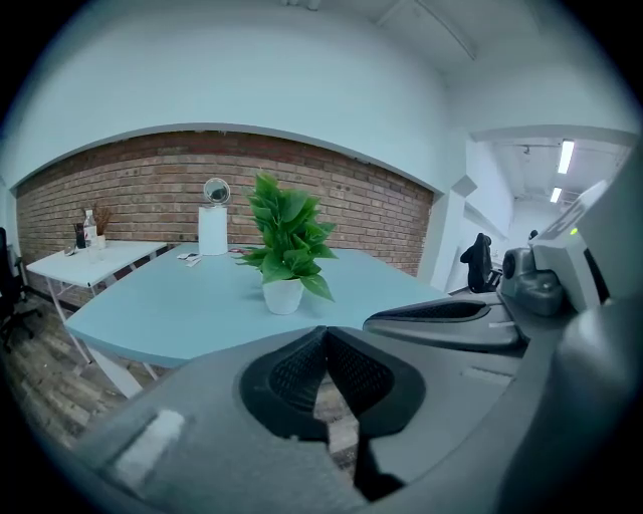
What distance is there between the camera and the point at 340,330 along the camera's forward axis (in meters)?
0.10

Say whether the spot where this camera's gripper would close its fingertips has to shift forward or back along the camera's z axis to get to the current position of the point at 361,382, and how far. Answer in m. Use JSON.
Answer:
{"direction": "back", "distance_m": 0.041}

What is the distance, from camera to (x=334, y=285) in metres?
0.49

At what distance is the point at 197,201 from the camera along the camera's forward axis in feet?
2.26

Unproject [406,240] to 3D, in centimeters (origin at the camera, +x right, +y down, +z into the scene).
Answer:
(79.3, -14.0, 134.1)

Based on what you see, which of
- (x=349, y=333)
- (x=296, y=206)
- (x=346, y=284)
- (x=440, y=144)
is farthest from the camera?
(x=440, y=144)

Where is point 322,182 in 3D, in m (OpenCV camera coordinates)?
(-0.008, -0.470, 0.921)

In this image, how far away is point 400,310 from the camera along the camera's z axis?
124 millimetres

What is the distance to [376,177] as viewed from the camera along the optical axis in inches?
41.25

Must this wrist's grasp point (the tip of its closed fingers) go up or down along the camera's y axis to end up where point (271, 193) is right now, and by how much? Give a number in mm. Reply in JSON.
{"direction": "up", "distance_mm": 170}

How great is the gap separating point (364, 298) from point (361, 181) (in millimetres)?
897

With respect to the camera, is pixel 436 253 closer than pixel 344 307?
No

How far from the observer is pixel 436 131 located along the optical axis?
98.4 centimetres

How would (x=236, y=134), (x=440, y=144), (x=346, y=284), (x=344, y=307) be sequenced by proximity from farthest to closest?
(x=440, y=144), (x=236, y=134), (x=346, y=284), (x=344, y=307)

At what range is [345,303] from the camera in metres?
0.39

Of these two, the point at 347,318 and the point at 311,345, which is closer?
the point at 311,345

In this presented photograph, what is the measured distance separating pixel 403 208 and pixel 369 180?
1.442ft

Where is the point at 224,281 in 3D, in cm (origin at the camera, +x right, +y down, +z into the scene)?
(-29.4, 7.9, 40.3)

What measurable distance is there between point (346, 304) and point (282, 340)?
331 mm

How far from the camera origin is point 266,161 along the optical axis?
76.9cm

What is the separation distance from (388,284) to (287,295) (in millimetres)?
413

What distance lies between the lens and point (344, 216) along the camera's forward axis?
1041 millimetres

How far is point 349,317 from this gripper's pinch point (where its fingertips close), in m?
0.25

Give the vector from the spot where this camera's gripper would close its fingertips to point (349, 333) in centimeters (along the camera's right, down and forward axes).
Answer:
(0.9, -0.2, -1.8)

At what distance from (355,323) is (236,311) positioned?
0.863 ft

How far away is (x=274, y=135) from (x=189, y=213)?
65.6cm

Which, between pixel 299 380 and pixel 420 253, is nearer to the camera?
pixel 299 380
